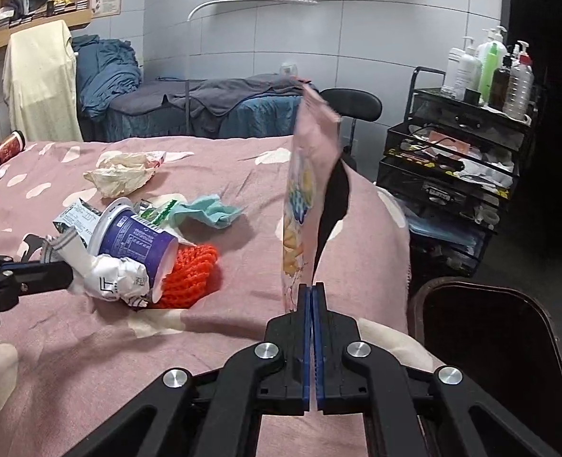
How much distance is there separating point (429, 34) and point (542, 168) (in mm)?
2686

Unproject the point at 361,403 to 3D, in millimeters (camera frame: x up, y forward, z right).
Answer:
(-44, 62, 19)

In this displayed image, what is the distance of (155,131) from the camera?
3.914 ft

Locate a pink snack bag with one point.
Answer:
[305, 198]

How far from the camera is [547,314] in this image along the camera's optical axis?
0.812ft

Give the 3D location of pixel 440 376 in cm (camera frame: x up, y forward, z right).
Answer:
(-3.8, 6.0, 4.0)

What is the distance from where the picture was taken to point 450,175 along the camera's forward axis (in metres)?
0.556

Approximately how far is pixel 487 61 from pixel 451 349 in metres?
0.784

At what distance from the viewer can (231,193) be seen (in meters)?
0.366

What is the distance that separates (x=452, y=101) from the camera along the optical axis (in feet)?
1.986

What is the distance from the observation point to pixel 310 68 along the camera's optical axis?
4.442 ft

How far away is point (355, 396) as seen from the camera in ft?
0.205

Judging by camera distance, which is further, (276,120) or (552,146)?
(552,146)

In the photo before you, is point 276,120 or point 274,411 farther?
point 276,120

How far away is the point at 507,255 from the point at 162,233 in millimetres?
1853

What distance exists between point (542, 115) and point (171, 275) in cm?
340.2

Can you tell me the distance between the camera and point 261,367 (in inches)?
2.83

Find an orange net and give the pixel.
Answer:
(194, 272)

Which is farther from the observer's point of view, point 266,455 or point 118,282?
point 118,282

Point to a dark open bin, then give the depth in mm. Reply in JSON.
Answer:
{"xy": [494, 342], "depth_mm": 321}
